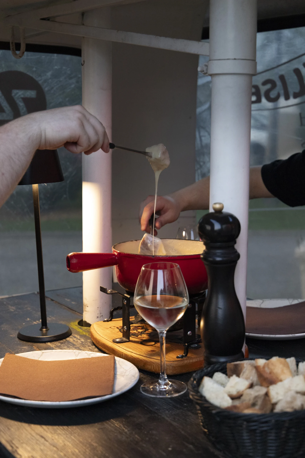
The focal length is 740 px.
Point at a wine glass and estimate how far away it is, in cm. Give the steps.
Position in the image: (162, 315)
Opposite edges: (160, 262), (163, 397)
Span in pixels = sqrt((163 - 160)**2 + (397 - 262)**2) = 135 px
Actual span ~ 22.6 cm
Distance from the camera = focal length * actual span / span in pixels = 740 * 22.6 / 135 = 123.9 cm
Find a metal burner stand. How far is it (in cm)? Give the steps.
Position in the image: (138, 320)
Opposite edges: (110, 312), (199, 324)
Span in pixels = sqrt((199 - 110)**2 + (324 - 312)**2) = 90 px
Actual span ~ 17.1 cm
Distance from the camera = focal length * actual span / span in pixels = 740 * 17.1 / 90 = 140.6 cm
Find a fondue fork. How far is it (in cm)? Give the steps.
Position in the image: (130, 149)
Opposite edges: (109, 145), (151, 155)
Span in pixels = sqrt((151 - 109)**2 + (155 - 145)**2) = 43 px
Actual span ~ 8.4 cm
Distance from the camera = focal length * actual span / span in pixels = 740 * 8.4 / 43 = 144.6 cm
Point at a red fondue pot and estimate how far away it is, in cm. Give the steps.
Position in the image: (136, 260)
Opposite edges: (66, 260), (204, 264)
Span in pixels = sqrt((204 - 66)**2 + (264 - 260)**2) = 138 px
Actual span ~ 26.6 cm
Distance from the camera = focal length * actual span / span in pixels = 740 * 26.6 / 138 = 142.6 cm
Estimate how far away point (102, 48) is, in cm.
166.8
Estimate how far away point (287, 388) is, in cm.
106.1
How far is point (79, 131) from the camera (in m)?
1.379
